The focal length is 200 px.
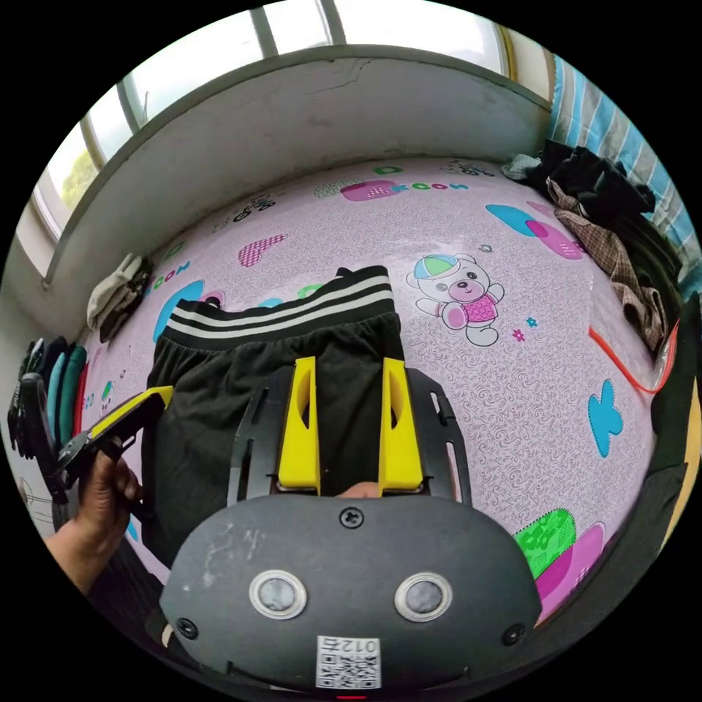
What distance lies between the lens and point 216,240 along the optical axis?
1.415 feet

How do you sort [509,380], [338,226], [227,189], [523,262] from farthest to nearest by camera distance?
[227,189] → [338,226] → [523,262] → [509,380]

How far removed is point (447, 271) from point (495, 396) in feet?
0.586

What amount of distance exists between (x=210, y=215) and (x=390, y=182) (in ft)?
2.239

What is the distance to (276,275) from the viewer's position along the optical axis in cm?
30.5

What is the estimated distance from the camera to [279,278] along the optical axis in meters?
0.299

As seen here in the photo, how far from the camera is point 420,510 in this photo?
0.045 m

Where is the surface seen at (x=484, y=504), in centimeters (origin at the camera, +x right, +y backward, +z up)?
(11.9, -13.4, -13.3)

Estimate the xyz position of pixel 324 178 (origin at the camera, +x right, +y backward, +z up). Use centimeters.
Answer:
(-9.4, -51.4, 58.4)

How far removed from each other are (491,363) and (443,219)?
300 mm

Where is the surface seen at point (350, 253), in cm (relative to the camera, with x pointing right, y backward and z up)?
(-0.4, -29.9, 16.4)

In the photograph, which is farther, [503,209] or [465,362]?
[503,209]

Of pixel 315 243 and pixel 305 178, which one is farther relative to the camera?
pixel 305 178

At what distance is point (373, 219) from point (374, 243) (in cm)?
8.3

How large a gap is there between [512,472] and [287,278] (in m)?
0.376

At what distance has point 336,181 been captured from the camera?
47.8cm

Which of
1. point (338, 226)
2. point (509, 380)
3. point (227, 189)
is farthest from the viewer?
point (227, 189)

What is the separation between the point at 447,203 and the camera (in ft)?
1.141

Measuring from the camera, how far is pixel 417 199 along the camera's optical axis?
36.3 cm

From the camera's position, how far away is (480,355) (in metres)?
0.197

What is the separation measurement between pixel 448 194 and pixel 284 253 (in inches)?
16.14

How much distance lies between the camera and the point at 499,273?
24.3 centimetres

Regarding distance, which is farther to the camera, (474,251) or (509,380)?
(474,251)
